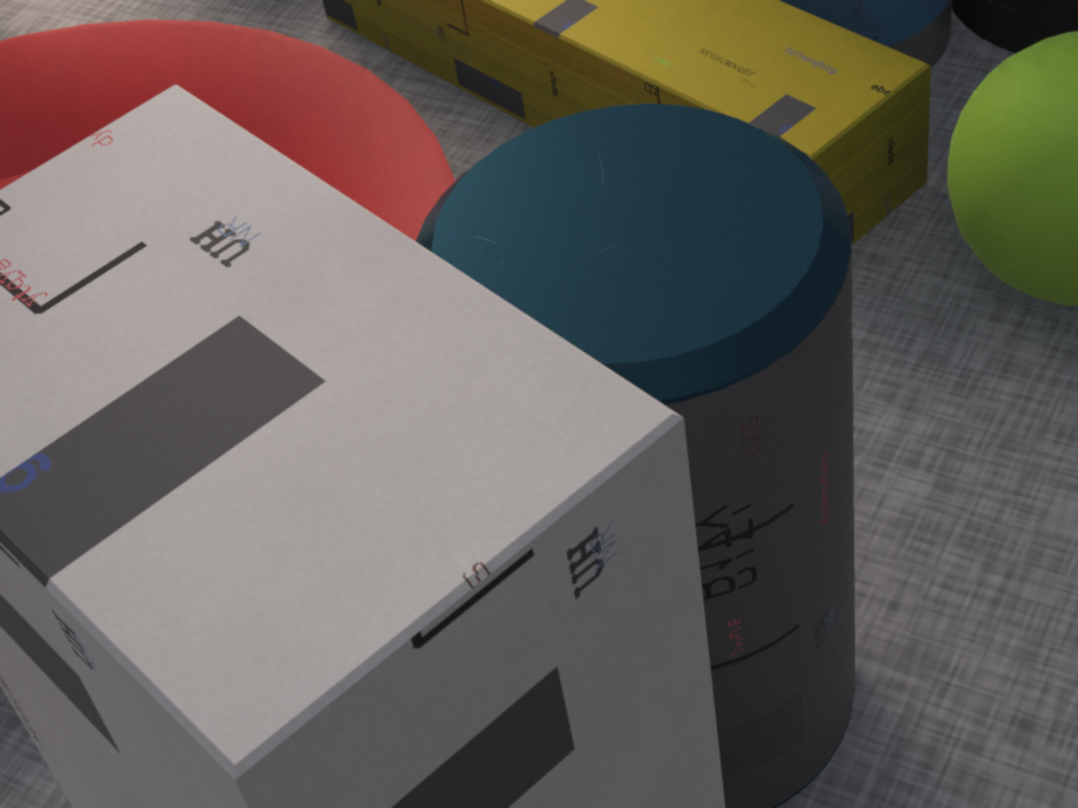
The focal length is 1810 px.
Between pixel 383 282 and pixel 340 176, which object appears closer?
pixel 383 282

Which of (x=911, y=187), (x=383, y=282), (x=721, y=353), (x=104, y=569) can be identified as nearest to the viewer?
(x=104, y=569)

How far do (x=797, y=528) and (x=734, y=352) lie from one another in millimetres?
42

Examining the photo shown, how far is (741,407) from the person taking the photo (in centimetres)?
25.4

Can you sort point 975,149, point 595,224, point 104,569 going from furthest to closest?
point 975,149, point 595,224, point 104,569

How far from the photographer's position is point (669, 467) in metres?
0.198

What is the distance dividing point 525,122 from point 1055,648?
0.210m

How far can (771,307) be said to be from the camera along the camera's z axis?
253mm

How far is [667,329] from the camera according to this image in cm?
25.2

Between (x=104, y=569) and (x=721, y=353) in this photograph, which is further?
(x=721, y=353)

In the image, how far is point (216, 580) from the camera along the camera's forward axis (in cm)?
18.7

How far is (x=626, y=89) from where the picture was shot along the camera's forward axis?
443 millimetres

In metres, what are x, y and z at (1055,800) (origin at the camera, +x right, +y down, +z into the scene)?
(0.094, 0.072, 0.330)

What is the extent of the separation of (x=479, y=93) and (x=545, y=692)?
1.037ft

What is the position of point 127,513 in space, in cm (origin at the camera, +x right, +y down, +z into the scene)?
(-4.4, 1.2, 19.5)

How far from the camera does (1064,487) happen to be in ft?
1.244

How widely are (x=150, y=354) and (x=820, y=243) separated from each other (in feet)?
0.329

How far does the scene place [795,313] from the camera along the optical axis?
0.254m

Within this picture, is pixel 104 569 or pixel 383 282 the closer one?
pixel 104 569

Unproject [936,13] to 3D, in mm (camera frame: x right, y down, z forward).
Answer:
(103, -101, 471)

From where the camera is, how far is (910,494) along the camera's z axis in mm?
383

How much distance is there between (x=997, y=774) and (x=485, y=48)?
23.9 centimetres

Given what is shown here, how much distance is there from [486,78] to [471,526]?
31.7cm
